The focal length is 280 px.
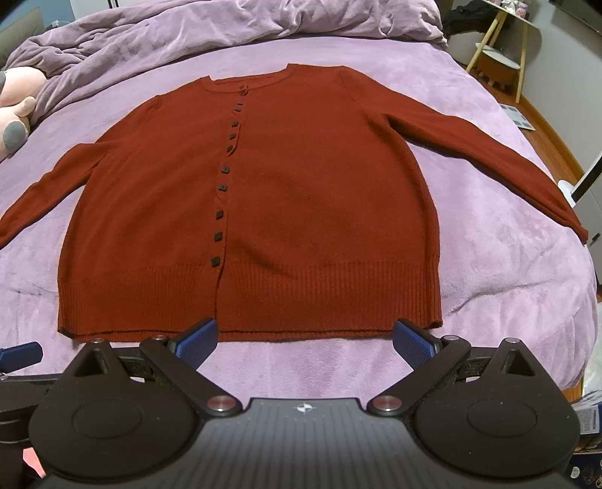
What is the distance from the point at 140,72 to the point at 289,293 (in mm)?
784

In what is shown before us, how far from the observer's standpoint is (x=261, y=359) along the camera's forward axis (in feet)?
0.804

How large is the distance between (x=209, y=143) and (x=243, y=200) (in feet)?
0.428

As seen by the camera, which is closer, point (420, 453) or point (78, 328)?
point (420, 453)

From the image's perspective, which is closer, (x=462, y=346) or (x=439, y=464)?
(x=439, y=464)

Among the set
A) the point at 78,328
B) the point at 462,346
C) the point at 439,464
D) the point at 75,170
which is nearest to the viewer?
the point at 439,464

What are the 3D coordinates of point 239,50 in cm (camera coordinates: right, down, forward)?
(-16.9, -53.3, 57.2)

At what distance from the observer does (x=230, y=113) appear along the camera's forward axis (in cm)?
39.9

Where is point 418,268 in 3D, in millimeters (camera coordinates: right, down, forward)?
(113, 14, 259)

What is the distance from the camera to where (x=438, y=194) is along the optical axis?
31.3 centimetres

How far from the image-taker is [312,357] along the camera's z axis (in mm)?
246

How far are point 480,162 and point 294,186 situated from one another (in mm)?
268

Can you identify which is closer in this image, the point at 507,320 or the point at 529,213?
the point at 507,320

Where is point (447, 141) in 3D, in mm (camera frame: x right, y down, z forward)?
(206, -164, 342)

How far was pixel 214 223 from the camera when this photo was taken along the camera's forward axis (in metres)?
0.289

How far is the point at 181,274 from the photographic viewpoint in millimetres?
264

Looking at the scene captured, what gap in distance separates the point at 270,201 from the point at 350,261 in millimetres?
111

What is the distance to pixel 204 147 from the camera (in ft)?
1.173

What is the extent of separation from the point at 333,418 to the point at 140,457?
0.040 meters

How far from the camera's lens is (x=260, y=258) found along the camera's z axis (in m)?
0.270

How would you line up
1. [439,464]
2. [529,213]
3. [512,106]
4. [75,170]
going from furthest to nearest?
1. [512,106]
2. [75,170]
3. [529,213]
4. [439,464]

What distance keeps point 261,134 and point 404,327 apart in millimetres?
341

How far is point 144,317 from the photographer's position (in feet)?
0.818
